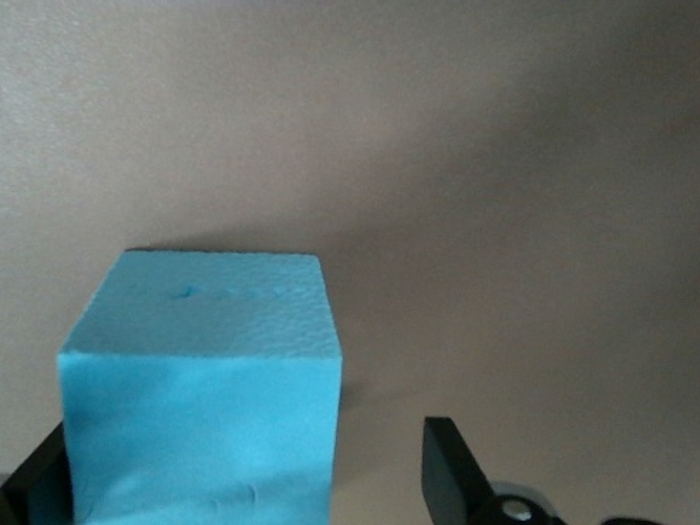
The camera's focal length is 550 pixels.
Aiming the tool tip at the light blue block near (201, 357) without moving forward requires 0.9 centimeters to the left and 4.2 centimeters up.
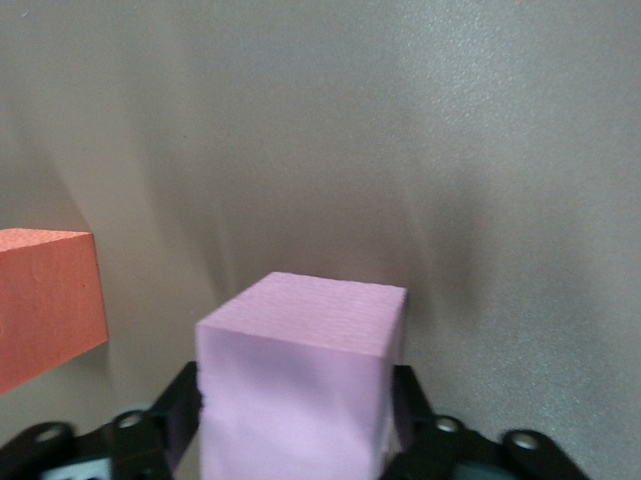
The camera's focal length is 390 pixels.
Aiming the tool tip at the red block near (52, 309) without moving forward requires 12.1 centimeters to the left and 2.8 centimeters up.
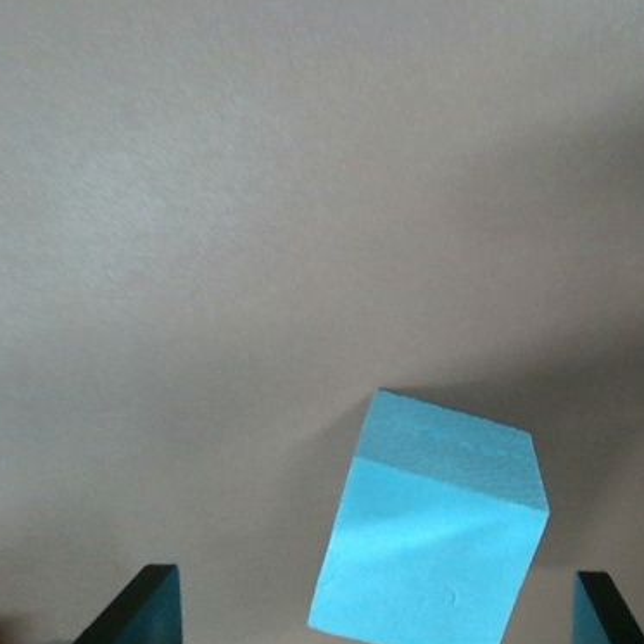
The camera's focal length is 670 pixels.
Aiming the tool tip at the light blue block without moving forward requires 1.7 centimeters to the right and 1.3 centimeters up.
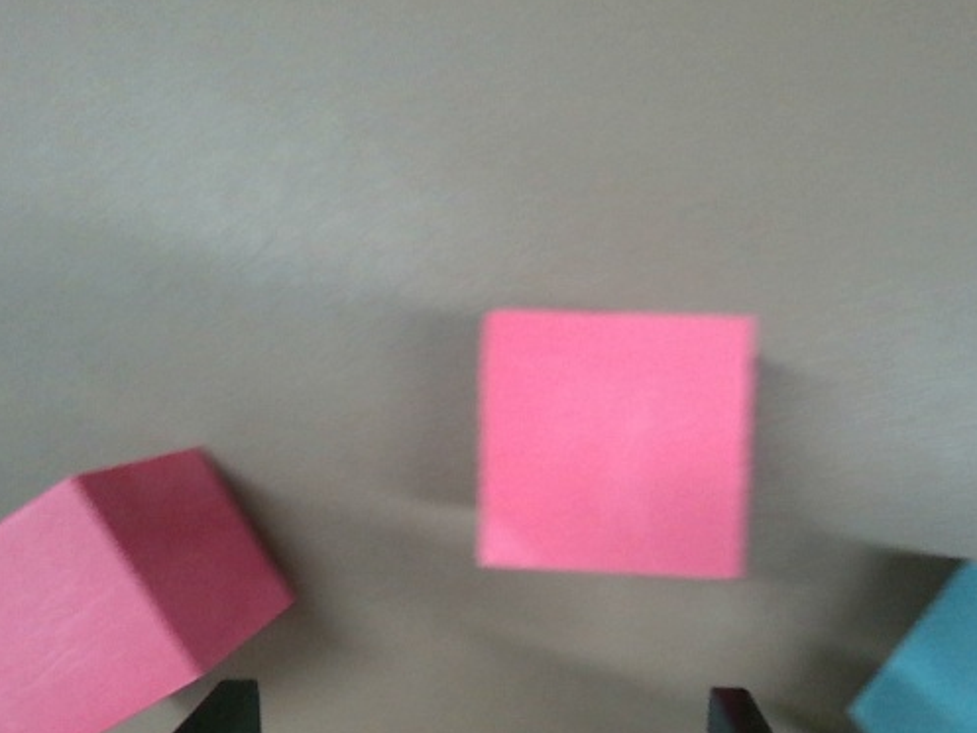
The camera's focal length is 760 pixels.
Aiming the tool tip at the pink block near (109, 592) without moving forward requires 9.3 centimeters to the left and 2.3 centimeters up.
